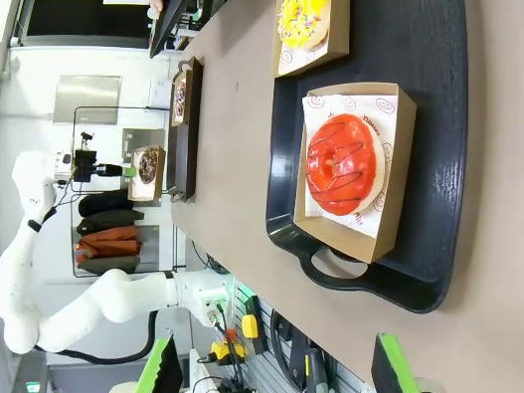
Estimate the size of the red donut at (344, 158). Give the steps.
Physical size ≈ 9.1 cm
Opposite edges: (345, 114), (345, 214)
Apparent size = 214 - 114 = 100 px
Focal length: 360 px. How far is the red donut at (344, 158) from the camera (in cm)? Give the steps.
Distance = focal length * physical size / apparent size = 360 * 9.1 / 100 = 32.8 cm
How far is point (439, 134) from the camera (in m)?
0.25
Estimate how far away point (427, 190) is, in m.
0.27
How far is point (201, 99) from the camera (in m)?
0.85
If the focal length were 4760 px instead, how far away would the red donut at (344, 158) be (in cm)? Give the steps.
Distance = focal length * physical size / apparent size = 4760 * 9.1 / 100 = 433.2 cm
